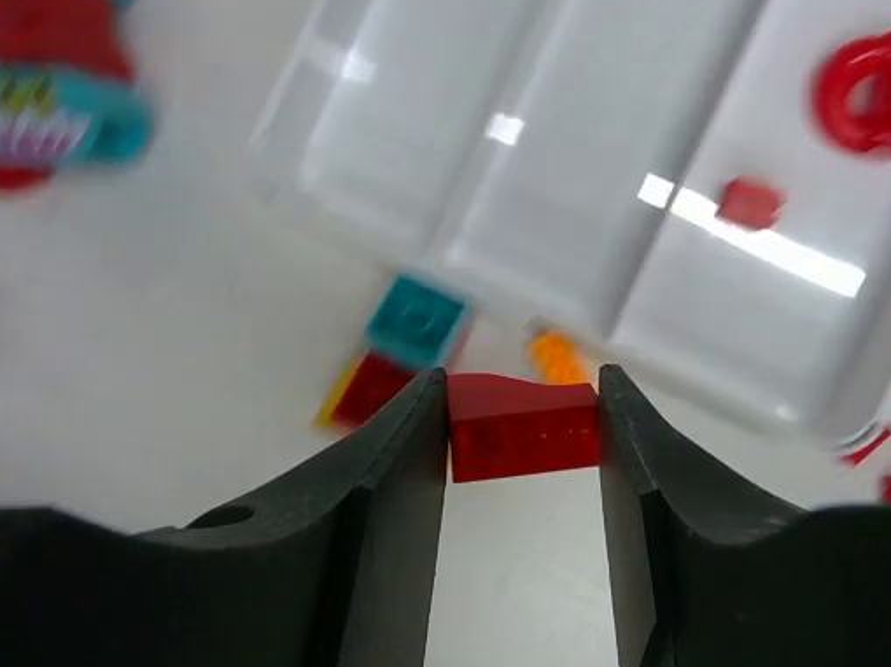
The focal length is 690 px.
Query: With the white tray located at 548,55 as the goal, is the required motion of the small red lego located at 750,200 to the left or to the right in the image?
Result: left
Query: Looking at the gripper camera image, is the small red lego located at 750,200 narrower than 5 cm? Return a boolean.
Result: true
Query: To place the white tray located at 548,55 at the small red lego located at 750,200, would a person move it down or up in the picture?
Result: down
